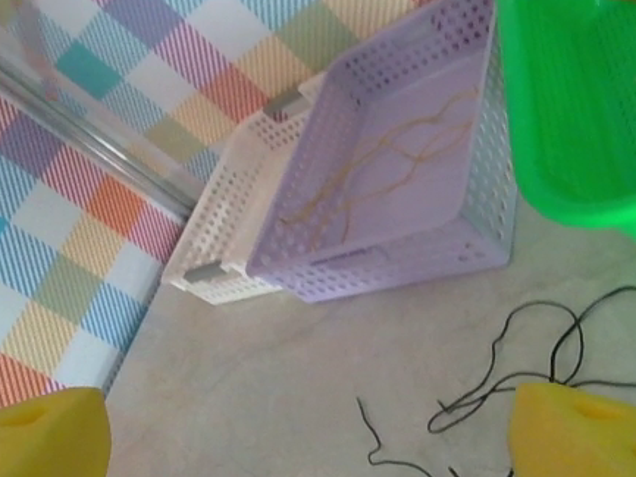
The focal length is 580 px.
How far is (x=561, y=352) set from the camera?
15.31 inches

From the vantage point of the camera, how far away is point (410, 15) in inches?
25.81

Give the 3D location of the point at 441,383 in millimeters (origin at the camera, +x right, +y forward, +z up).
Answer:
(92, 443, -108)

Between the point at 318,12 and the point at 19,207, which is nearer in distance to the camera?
the point at 318,12

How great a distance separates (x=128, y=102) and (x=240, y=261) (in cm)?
43.7

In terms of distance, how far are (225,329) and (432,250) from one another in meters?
0.35

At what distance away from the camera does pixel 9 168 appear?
0.89 meters

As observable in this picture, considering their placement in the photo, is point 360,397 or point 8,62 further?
point 8,62

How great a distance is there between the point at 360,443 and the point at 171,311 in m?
0.48

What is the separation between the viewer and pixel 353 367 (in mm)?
522

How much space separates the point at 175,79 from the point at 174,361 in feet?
1.34

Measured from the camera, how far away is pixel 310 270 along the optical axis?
544 mm

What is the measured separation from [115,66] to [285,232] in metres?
0.44

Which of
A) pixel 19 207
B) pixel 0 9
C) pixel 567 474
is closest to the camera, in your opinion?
pixel 567 474

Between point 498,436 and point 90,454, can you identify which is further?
point 498,436

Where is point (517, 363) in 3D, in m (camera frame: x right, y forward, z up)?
(0.137, 0.408, -0.085)

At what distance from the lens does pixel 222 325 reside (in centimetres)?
73.5

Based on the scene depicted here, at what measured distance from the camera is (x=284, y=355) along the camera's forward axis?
604mm

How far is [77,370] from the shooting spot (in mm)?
893

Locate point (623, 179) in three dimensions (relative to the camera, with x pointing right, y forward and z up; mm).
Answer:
(220, 420, 43)

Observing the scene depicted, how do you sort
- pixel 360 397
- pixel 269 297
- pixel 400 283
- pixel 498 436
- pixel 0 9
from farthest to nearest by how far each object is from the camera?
pixel 0 9 > pixel 269 297 > pixel 400 283 > pixel 360 397 > pixel 498 436

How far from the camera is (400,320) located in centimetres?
51.4

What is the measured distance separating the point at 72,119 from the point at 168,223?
9.95 inches
